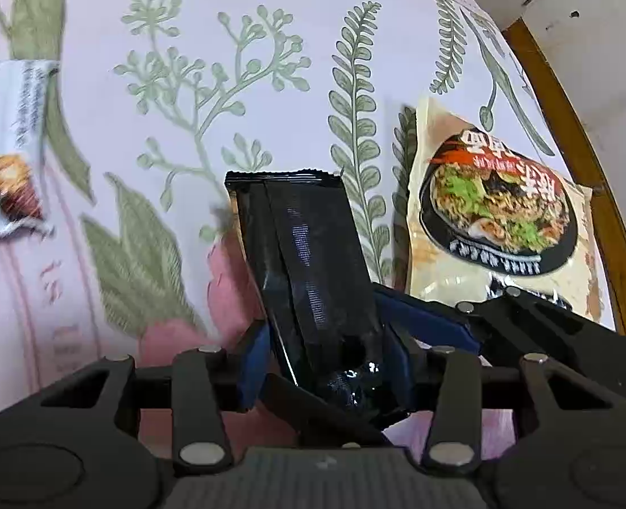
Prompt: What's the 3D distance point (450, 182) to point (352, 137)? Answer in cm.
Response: Close to 6.6 cm.

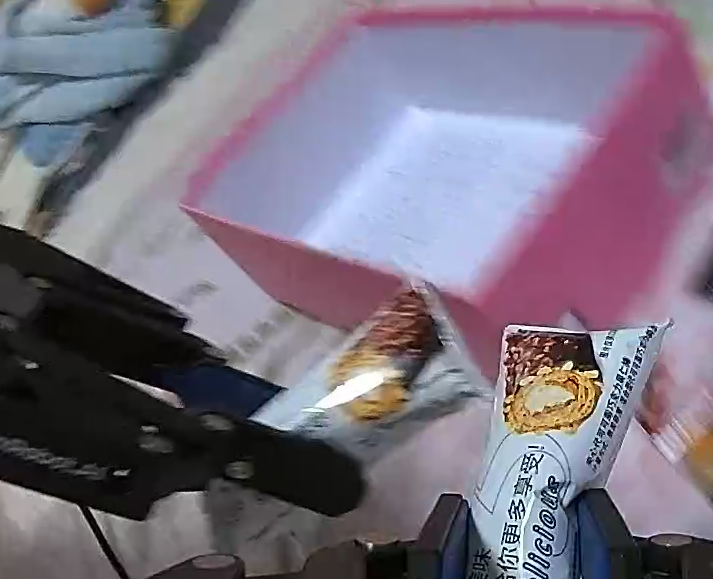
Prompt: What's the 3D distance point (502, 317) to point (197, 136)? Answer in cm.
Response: Close to 65.2 cm.

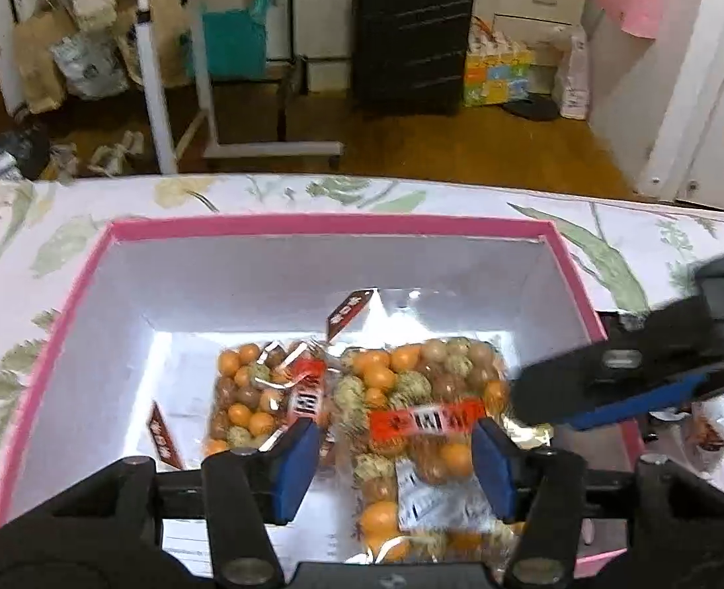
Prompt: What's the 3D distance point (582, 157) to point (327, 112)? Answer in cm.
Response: Close to 82.8 cm.

